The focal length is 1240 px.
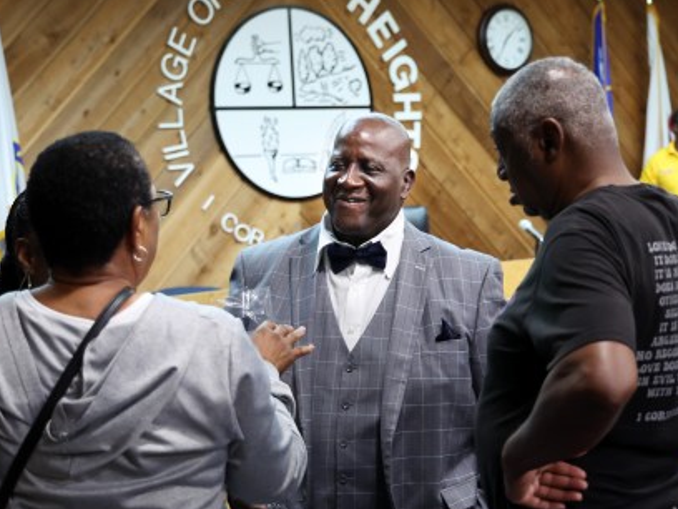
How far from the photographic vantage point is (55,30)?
669cm

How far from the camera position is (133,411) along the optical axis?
1569 millimetres

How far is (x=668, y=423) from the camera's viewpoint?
1811 mm

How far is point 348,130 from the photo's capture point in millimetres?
2541

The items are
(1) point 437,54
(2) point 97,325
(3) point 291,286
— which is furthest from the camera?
(1) point 437,54

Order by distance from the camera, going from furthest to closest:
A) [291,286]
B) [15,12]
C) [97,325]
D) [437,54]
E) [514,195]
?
[437,54] > [15,12] > [291,286] > [514,195] > [97,325]

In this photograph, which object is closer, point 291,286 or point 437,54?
point 291,286

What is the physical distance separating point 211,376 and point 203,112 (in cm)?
564

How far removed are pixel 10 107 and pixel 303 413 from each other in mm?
4430

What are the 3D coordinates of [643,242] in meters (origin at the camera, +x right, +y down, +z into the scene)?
(0.43, -0.02, 1.74)

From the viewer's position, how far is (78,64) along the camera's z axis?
22.2ft

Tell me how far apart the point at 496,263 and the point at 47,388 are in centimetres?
114

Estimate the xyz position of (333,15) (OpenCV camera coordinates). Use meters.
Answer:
(-0.04, -1.45, 7.57)

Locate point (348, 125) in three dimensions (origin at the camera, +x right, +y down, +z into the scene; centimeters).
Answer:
(2, -27, 256)

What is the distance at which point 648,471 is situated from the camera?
70.5 inches

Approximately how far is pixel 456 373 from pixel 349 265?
12.2 inches

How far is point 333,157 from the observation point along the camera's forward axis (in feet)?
8.30

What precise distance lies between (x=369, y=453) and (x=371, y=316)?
27cm

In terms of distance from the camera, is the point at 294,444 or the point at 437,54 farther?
the point at 437,54

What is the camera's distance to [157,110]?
699 centimetres

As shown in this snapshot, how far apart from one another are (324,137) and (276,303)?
5059mm

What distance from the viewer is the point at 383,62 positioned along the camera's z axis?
7.79 m
